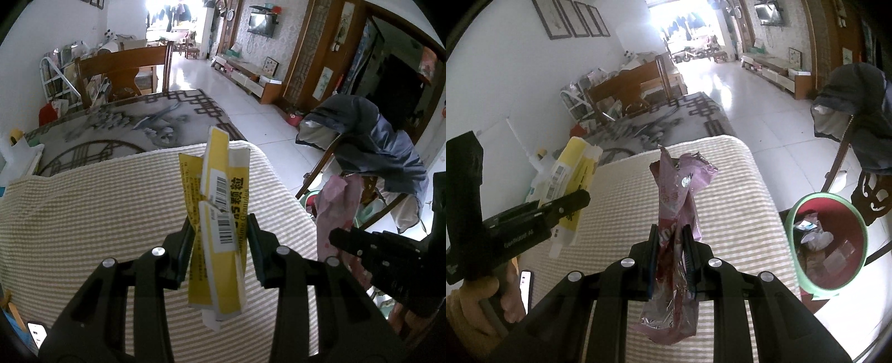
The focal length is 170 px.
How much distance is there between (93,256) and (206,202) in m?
0.263

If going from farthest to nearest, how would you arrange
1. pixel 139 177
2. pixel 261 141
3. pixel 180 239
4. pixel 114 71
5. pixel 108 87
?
pixel 261 141 → pixel 108 87 → pixel 114 71 → pixel 139 177 → pixel 180 239

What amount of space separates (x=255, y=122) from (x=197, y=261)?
81.38 inches

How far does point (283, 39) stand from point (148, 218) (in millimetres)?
2979

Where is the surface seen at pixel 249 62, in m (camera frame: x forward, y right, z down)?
(2.805, 0.544, -2.186)

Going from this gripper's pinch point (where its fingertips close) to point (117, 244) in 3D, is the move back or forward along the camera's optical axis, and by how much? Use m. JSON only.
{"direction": "forward", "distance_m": 0.097}

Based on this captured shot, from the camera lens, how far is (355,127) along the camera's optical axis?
0.463m

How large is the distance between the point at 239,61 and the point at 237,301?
3544mm

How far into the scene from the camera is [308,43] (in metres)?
1.576

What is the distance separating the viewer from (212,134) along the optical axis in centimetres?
11.3

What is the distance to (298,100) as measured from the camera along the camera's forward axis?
82.37 inches

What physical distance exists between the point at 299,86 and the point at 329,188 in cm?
246.6

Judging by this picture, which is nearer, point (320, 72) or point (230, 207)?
point (230, 207)

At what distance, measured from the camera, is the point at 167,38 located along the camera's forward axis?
12.155 ft

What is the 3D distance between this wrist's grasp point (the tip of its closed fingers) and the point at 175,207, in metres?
0.187

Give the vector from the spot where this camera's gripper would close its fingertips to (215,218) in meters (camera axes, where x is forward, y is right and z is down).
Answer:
(-0.042, -0.004, -0.012)

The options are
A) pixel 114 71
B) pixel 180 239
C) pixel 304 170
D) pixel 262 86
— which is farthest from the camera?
pixel 262 86

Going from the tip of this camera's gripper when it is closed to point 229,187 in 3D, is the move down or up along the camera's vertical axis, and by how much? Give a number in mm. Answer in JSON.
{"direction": "up", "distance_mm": 27}

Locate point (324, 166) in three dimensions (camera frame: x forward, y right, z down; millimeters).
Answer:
(630, 429, -38)

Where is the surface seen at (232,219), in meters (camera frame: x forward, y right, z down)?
(0.095, 0.006, 0.025)

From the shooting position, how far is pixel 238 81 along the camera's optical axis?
2.697m

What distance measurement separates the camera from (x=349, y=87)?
1.635 m

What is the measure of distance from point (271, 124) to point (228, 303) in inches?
86.37

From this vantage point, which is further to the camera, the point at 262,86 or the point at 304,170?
the point at 262,86

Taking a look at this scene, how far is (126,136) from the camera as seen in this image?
40.0cm

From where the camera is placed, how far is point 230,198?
0.104 m

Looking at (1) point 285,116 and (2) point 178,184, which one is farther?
(1) point 285,116
